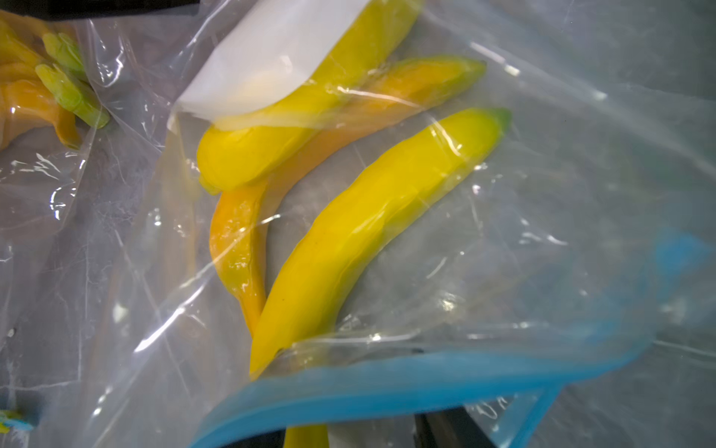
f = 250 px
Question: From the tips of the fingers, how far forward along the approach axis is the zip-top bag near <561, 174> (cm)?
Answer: 6.9

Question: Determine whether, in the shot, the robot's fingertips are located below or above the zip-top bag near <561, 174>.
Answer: below

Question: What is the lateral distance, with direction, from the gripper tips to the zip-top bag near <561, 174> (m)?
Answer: right: 0.113

